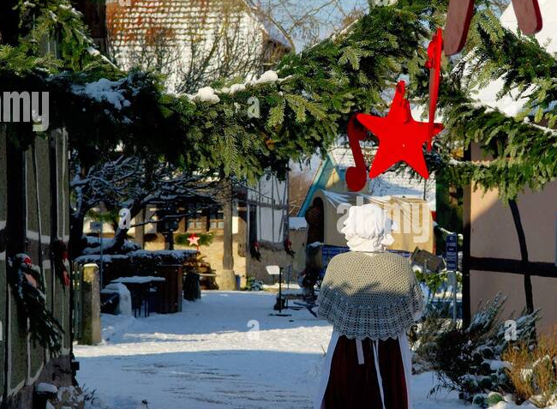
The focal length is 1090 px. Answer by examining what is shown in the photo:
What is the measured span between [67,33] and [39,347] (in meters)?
2.95

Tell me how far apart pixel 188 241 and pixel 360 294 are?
2582 cm

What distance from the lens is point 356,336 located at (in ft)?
20.5

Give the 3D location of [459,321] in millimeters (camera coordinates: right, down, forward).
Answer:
(2490, 1614, 14758)

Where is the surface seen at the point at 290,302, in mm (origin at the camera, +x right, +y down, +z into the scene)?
(289, 2433, 27071)

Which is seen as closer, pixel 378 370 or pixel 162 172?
pixel 378 370

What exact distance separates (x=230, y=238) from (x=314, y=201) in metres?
11.1

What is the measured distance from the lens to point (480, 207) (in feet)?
55.7

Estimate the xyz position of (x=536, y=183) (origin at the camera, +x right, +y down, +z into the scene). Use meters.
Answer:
(2.29, -0.20, 9.55)

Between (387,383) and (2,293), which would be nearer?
(387,383)

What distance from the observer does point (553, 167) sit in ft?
28.2

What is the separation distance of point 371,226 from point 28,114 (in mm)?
2259

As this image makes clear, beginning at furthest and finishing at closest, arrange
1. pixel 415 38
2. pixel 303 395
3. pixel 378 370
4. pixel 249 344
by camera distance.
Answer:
pixel 249 344, pixel 303 395, pixel 415 38, pixel 378 370

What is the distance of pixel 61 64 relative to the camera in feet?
23.4

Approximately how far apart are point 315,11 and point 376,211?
2071 centimetres

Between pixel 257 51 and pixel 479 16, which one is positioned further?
pixel 257 51

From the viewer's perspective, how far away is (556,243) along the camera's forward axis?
14.8 metres

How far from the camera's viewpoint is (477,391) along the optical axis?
12007 mm

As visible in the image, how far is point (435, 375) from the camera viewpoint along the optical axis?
44.5 feet

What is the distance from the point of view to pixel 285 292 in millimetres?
28579

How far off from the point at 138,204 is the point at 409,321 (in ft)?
51.9

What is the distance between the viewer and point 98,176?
20158 millimetres

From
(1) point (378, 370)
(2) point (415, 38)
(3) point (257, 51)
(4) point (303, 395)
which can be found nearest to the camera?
(1) point (378, 370)
